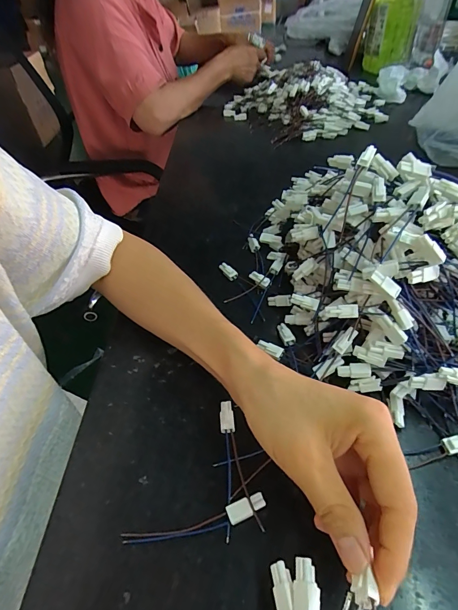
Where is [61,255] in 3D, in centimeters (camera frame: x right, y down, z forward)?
(-13.7, -4.0, 29.1)

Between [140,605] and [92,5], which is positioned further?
[92,5]

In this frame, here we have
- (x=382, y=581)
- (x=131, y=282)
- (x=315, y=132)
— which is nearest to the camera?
(x=382, y=581)

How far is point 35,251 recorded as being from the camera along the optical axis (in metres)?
0.272

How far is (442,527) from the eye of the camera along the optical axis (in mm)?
222

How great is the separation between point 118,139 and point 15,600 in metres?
0.913

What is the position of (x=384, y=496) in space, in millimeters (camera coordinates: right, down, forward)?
(75, 92, 171)

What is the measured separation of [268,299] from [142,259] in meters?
0.130

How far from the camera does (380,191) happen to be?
0.289 meters

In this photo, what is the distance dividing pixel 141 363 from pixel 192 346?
0.084 meters

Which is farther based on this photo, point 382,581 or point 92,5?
point 92,5

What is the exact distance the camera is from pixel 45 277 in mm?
297

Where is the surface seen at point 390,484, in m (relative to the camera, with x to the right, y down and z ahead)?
(0.077, 0.086, 0.170)

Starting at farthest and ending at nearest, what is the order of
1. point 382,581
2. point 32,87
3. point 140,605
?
point 32,87 → point 140,605 → point 382,581

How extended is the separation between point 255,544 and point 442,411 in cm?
16.6

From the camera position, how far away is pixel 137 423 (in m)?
0.288

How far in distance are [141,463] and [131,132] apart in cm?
83.4

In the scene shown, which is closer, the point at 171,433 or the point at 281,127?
the point at 171,433

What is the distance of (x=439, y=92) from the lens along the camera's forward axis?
495mm

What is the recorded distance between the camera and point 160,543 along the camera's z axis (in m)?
0.229

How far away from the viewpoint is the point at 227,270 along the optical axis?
398 millimetres

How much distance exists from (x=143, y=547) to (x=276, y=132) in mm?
680

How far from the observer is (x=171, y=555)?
0.224 m
